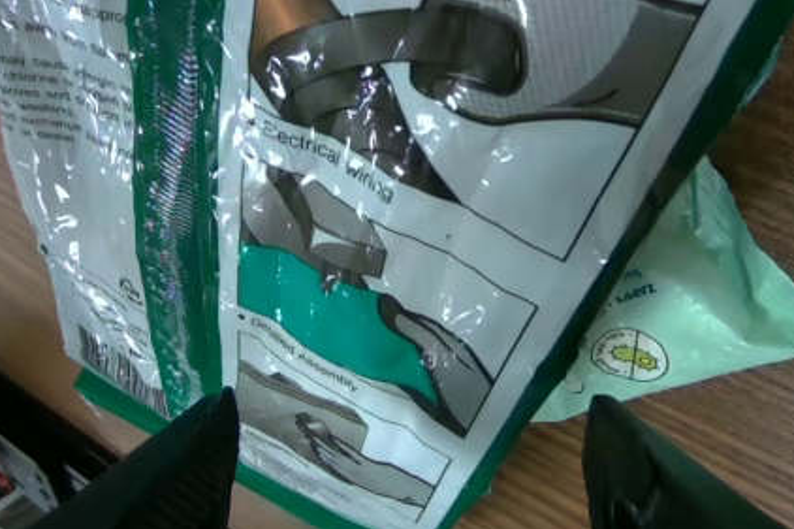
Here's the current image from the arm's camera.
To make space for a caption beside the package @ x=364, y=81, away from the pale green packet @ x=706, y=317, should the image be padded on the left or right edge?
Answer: Left.
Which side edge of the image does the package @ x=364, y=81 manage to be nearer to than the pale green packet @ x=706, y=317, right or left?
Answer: Left.
